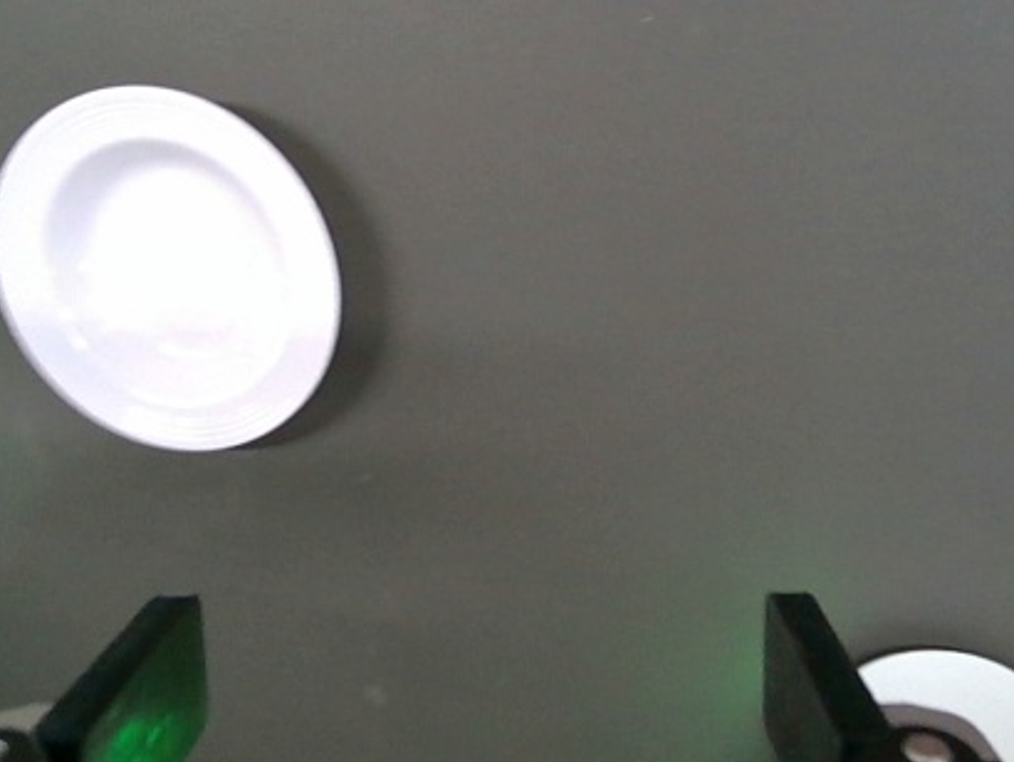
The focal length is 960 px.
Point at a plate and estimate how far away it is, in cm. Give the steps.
Pixel: (161, 251)
Edge pixels: (164, 90), (164, 446)
Span in pixels = 446 - 90 = 356 px
Physical span ≈ 21.5 cm
Depth = focal length × physical span / span in pixels = 960 × 21.5 / 356 = 58.0 cm
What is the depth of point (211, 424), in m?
0.574
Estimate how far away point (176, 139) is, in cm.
52.7
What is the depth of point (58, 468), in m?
0.648
